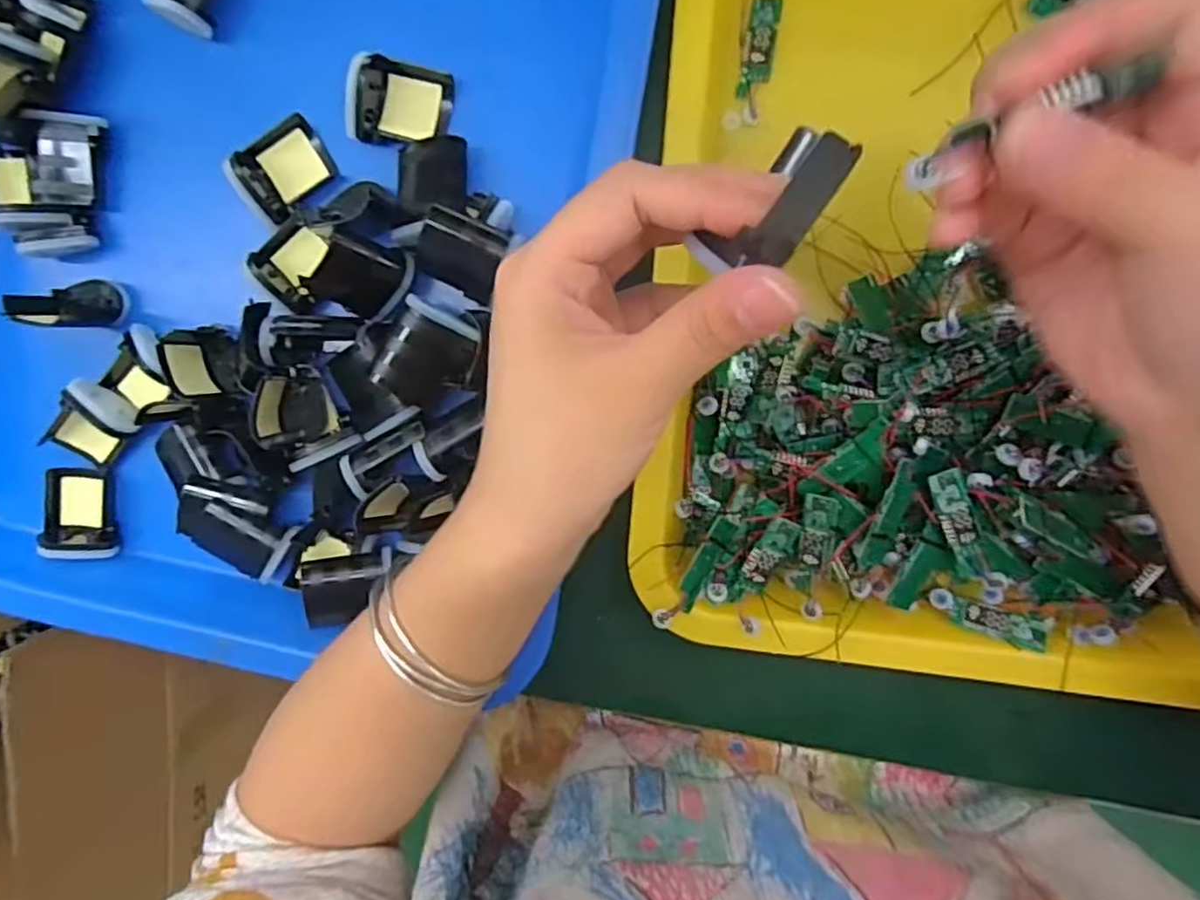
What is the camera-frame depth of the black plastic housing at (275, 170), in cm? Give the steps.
Opposite edges: (243, 200), (324, 143)
Real size across the view ≈ 4.5 cm
Size in the image = √((324 − 243)² + (200 − 143)²) = 99 px
Focal length ≈ 690 px
Distance = focal length × real size / size in the image = 690 × 4.5 / 99 = 31.4 cm
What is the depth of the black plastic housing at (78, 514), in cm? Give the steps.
Opposite edges: (78, 468), (78, 559)
Real size across the view ≈ 4.6 cm
Size in the image = 559 − 468 = 91 px
Distance = focal length × real size / size in the image = 690 × 4.6 / 91 = 34.9 cm
